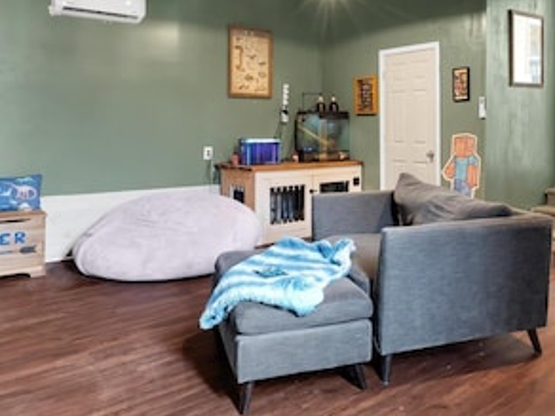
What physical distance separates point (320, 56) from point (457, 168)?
257cm

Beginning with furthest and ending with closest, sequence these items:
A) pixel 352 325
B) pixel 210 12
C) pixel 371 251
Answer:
1. pixel 210 12
2. pixel 371 251
3. pixel 352 325

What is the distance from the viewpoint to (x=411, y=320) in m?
2.59

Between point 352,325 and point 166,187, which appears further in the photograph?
point 166,187

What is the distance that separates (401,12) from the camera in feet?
18.2

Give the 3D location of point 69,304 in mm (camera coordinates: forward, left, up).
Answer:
(4100, 1391, -629)

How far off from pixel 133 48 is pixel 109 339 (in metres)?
3.07

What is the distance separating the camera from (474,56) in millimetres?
4827

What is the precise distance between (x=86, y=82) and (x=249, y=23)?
1.91 metres

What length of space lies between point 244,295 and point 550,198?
14.3 feet

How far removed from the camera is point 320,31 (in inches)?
259

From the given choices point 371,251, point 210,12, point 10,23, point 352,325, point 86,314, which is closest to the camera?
point 352,325

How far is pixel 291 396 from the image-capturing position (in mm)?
2623

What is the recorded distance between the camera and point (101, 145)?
536 cm

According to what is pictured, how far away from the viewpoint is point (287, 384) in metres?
2.73

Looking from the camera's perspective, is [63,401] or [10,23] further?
[10,23]

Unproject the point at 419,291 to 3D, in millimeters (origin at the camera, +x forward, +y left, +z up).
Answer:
(2569, -707, -398)

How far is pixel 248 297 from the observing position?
2.50 metres

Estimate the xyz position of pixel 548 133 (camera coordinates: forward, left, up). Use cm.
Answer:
(541, -304, 82)

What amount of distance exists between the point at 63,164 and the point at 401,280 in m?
3.75

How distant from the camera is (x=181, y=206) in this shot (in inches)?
196

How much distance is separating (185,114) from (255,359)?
12.5ft
